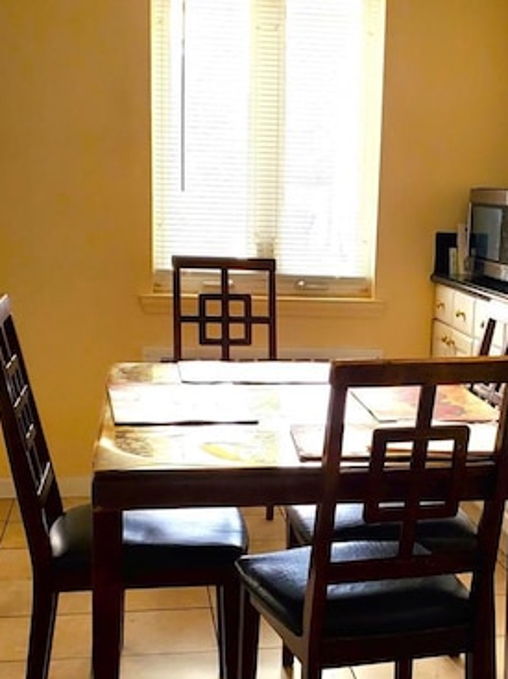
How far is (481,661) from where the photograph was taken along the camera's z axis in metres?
2.16

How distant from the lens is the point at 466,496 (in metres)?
2.07

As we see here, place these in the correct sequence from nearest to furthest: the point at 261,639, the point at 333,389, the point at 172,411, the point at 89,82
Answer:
1. the point at 333,389
2. the point at 172,411
3. the point at 261,639
4. the point at 89,82

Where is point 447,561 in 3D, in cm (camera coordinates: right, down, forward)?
(37, 43, 212)

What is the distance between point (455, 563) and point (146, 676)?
114 cm

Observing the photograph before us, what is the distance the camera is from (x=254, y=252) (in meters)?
4.61

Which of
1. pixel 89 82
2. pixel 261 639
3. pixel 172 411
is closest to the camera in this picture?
pixel 172 411

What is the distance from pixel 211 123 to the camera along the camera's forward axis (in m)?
4.52

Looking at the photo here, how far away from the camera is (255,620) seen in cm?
245

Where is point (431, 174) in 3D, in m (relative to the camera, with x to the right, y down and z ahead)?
(0.73, -0.67, 4.57)

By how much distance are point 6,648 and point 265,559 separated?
106cm

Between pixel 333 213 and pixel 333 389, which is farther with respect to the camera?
pixel 333 213

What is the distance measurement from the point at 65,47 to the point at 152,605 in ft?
7.05

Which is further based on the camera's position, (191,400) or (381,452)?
(191,400)

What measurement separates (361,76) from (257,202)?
66 cm

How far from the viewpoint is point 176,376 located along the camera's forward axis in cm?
298

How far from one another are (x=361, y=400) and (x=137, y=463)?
0.69 m

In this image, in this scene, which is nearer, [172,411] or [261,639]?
[172,411]

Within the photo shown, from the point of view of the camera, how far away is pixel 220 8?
4468 millimetres

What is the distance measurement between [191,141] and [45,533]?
7.65ft

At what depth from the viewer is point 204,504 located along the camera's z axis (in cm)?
212

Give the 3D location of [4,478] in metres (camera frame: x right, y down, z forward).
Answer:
(-0.97, 0.55, 4.52)

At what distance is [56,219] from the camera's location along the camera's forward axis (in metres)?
4.44
